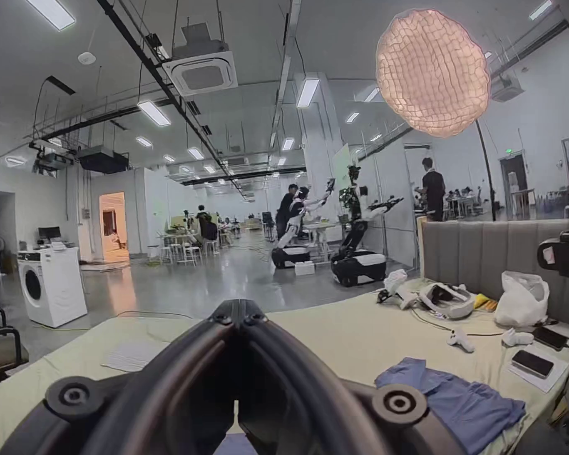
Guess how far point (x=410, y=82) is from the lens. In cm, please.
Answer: approx. 125.8 centimetres
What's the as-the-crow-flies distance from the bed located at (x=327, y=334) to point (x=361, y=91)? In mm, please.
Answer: approx. 8453 millimetres
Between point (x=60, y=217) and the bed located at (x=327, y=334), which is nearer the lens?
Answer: the bed located at (x=327, y=334)
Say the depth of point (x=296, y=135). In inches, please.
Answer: approx. 293.8 inches
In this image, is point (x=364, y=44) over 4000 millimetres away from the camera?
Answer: yes
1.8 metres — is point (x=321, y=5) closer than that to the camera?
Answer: no
